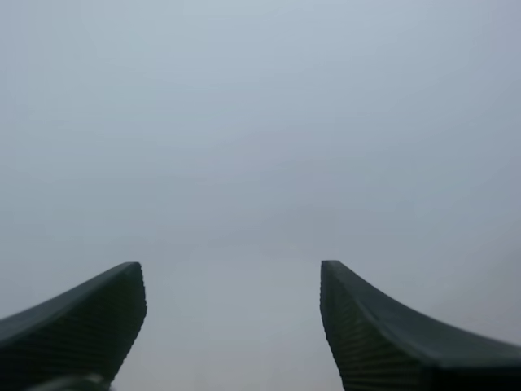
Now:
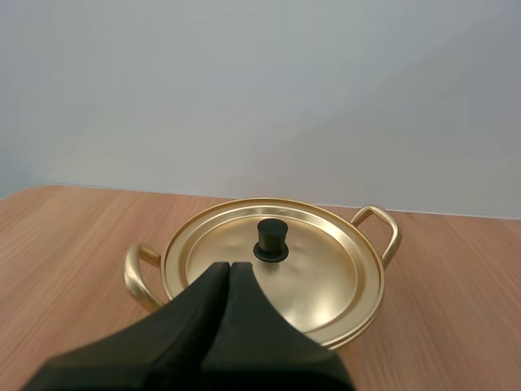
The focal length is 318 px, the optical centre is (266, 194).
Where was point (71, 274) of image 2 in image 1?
out of view
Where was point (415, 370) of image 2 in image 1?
out of view
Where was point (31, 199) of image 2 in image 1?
out of view
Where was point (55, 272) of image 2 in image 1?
out of view
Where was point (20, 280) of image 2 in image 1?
out of view
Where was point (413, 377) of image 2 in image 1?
out of view
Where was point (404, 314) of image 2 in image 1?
out of view
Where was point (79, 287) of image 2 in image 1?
out of view
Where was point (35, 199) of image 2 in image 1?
out of view
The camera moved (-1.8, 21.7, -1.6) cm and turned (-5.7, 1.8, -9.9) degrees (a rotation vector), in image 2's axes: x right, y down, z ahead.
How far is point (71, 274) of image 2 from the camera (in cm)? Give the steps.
In image 1: out of view, so can't triangulate
Depth by eye ~ 30.5 cm
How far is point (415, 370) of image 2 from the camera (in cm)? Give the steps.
In image 1: out of view, so can't triangulate
Depth by eye ~ 24.1 cm
